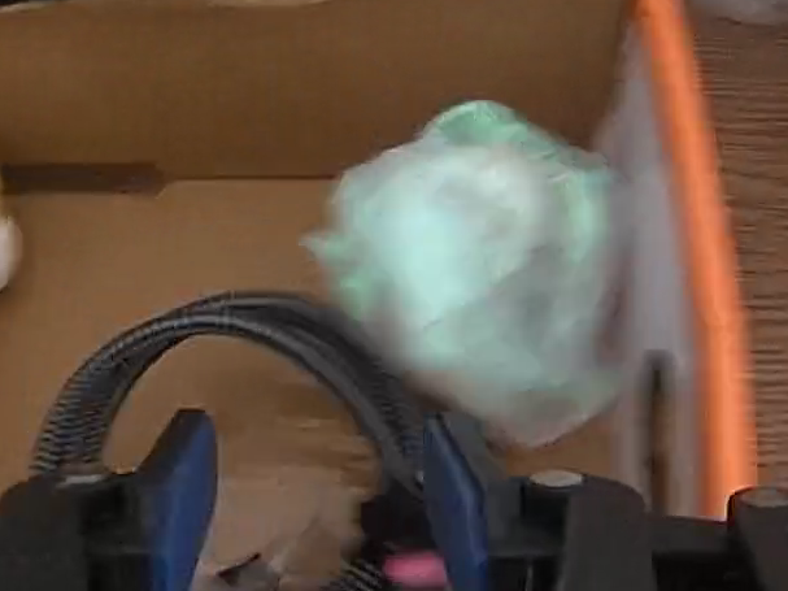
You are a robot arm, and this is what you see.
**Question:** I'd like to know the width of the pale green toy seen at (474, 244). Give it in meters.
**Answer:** About 0.062 meters

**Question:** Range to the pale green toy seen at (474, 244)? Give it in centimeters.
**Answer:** About 18.1 centimeters

